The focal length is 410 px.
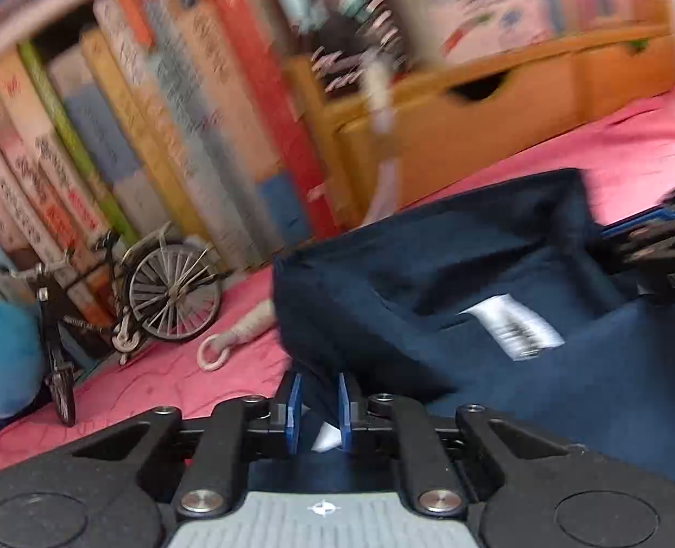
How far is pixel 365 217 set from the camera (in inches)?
10.12

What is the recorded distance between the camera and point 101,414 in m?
0.209

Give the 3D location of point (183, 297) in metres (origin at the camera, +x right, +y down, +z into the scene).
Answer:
(-0.097, 0.015, 0.243)

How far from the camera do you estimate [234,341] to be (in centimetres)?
21.8

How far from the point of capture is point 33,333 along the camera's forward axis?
20.6 centimetres

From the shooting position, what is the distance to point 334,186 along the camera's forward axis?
0.832ft

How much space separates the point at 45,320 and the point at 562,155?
382 millimetres

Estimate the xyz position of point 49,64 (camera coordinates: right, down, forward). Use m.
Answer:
(-0.185, -0.139, 0.189)

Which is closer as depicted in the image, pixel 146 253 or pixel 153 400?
pixel 153 400

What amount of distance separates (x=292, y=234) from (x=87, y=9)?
0.214 metres

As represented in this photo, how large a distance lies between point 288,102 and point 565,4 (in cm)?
27.7

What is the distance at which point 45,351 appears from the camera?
21.3 centimetres

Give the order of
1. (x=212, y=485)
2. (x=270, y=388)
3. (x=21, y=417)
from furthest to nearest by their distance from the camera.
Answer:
(x=21, y=417) → (x=270, y=388) → (x=212, y=485)

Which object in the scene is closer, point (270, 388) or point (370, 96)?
point (270, 388)

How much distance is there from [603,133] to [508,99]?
0.096 m

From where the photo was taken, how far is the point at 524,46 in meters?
0.247

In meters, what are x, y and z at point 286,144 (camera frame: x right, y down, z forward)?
(-0.031, -0.080, 0.242)

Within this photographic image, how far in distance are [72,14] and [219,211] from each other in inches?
6.91

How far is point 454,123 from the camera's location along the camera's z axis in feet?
0.816

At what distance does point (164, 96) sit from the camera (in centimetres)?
22.4

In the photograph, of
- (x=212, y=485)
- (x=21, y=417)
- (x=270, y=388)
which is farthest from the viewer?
(x=21, y=417)

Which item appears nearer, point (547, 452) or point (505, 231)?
point (547, 452)

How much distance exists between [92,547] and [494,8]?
0.332 metres
